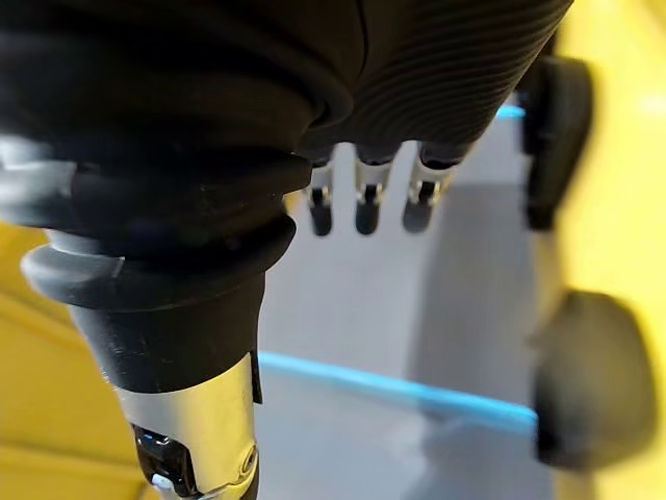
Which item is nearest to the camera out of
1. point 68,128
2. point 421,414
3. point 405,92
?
point 68,128

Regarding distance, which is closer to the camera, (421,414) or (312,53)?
(312,53)

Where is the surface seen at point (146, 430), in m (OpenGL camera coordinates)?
(-0.045, -0.042, -0.078)

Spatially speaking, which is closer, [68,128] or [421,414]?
[68,128]

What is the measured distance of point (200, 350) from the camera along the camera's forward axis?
2.60 inches

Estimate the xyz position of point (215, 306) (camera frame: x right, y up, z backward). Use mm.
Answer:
(-22, -9, -61)

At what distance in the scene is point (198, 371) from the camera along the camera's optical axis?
6.9 cm

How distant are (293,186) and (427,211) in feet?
0.32

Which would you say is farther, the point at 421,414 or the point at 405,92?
the point at 421,414

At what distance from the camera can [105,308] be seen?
5.2cm

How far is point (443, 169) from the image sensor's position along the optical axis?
11.4 centimetres

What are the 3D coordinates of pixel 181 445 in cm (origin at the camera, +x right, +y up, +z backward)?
(-3.7, -4.7, -8.0)

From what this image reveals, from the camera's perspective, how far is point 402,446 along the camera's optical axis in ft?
2.53

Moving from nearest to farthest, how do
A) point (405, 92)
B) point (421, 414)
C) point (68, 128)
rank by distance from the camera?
point (68, 128)
point (405, 92)
point (421, 414)

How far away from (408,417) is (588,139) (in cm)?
69.3

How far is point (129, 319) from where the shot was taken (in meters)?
0.06

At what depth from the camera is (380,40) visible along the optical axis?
0.05 m

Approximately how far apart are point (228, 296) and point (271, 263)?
10 mm

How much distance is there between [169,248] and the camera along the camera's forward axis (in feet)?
0.17

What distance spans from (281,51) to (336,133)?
0.03 metres

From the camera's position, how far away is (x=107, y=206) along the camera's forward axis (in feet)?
0.15
